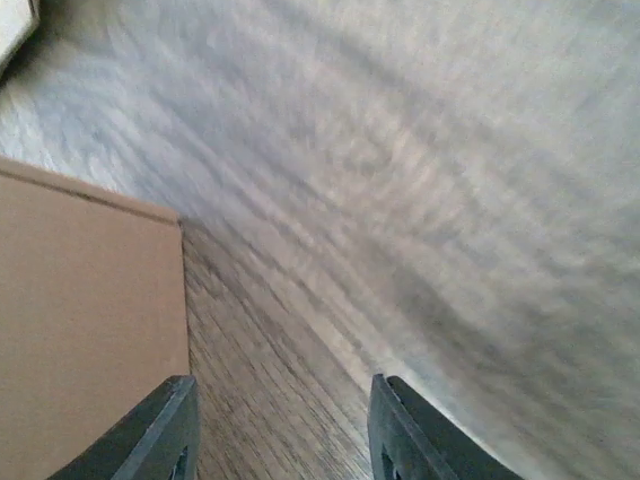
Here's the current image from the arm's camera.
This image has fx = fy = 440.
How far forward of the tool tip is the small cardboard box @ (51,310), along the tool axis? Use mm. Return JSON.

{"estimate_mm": 35}

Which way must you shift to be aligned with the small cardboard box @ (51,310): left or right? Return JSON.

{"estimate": "left"}

